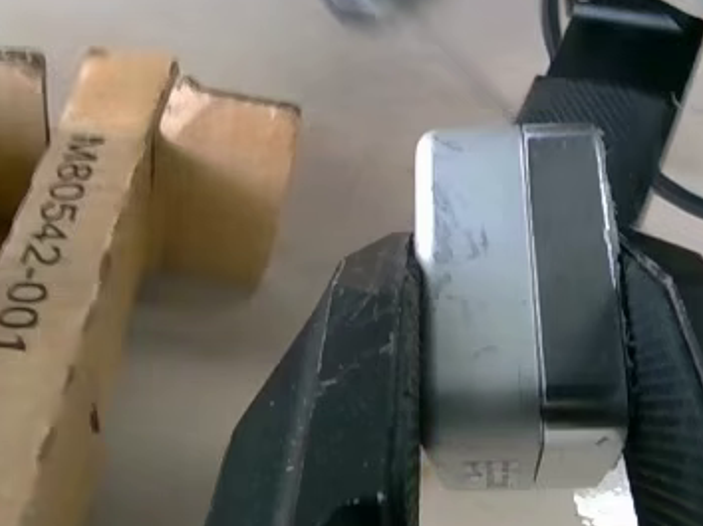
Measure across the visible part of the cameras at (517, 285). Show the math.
Real span: about 4.1 cm
Endpoints: (511, 128), (527, 489)
Span in pixels = sqrt((527 - 511)^2 + (489 - 128)^2) = 361 px
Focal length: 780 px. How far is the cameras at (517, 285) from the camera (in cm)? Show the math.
Depth = focal length * real span / span in pixels = 780 * 4.1 / 361 = 8.9 cm
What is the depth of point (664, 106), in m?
0.133
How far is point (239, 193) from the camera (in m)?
0.148
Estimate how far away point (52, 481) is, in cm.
10.9
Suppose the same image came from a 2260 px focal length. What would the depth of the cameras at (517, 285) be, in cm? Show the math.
Depth = focal length * real span / span in pixels = 2260 * 4.1 / 361 = 25.7 cm
